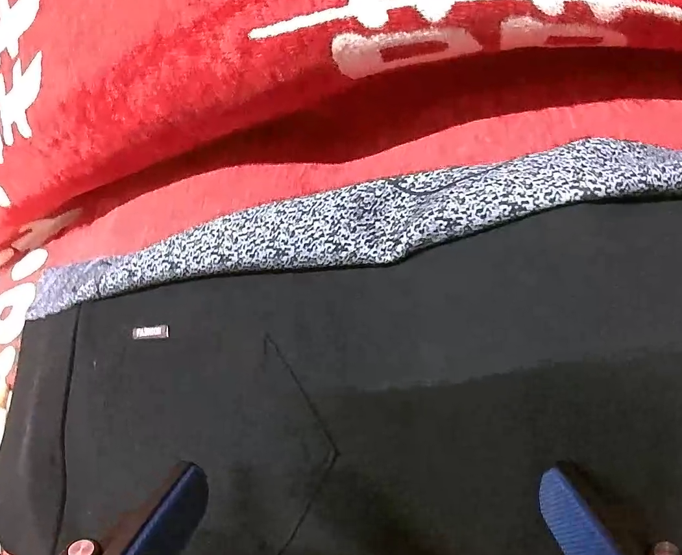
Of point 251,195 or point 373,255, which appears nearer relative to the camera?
point 373,255

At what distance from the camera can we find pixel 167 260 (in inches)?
7.30

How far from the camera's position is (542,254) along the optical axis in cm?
14.5

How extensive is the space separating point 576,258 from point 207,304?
0.163 metres

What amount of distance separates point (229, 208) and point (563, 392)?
0.209 meters

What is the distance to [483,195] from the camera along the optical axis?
0.157 metres

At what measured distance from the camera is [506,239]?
153 millimetres

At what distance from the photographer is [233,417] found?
165mm

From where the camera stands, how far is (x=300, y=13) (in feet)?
0.487

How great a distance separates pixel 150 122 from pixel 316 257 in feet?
0.411

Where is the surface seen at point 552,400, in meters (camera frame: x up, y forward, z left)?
(-0.042, 0.124, -0.076)

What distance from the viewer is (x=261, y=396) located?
0.165 m

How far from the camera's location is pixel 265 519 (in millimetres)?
140

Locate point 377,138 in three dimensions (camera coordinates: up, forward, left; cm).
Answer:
(7.6, 20.9, -1.8)

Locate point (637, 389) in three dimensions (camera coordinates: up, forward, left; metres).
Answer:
(-0.036, 0.113, -0.108)

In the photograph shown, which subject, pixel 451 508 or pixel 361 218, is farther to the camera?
pixel 361 218

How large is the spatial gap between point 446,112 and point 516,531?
19.1 cm

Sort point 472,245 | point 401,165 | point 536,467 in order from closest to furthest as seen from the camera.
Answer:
point 536,467 < point 472,245 < point 401,165

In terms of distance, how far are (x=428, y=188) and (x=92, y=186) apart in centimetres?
22.8

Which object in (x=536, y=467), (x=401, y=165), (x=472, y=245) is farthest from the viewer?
(x=401, y=165)

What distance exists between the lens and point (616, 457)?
4.15 inches

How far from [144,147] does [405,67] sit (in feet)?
0.497

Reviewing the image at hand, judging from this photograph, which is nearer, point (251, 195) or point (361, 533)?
point (361, 533)
